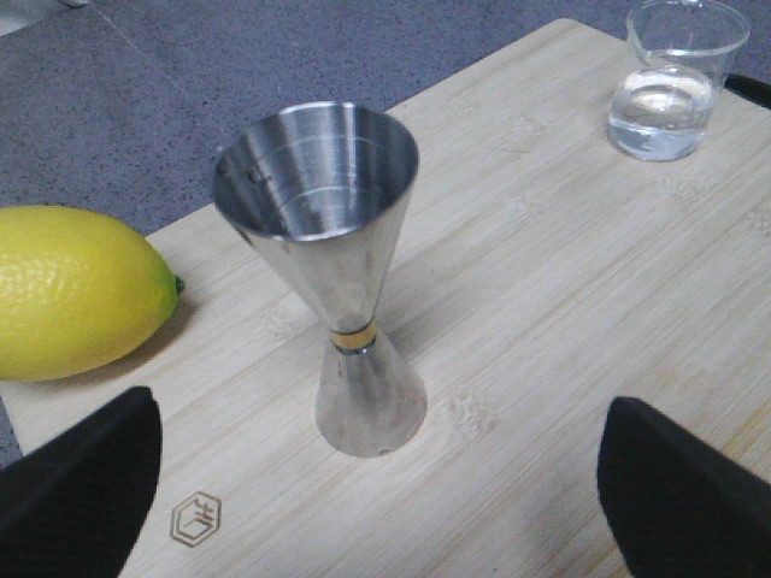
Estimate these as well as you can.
[request] Suppose a laser rangefinder on the camera measures both. Which reflection returns sooner, the yellow lemon or the tall shiny steel hourglass jigger?
[reply] The tall shiny steel hourglass jigger
[request] Sorting objects by depth in ascending order, with depth measured from the camera, which comes first, the tall shiny steel hourglass jigger or the yellow lemon?
[reply] The tall shiny steel hourglass jigger
[request] Starting your eye at the tall shiny steel hourglass jigger in the image and moving it to the yellow lemon, does your gaze move left or right?
[reply] Left
[request] If a crop box centered on the yellow lemon were slid until it was centered on the tall shiny steel hourglass jigger, would it slide left or right?
[reply] Right
[request] If you ran np.fliplr on the photo, which side would the pale wooden board @ (542, 314) appear on, left or right?
[reply] Left
[request] Would a gripper starting at the left edge of the image have less or more risk of hitting the pale wooden board @ (542, 314) than one at the right edge?
[reply] Less
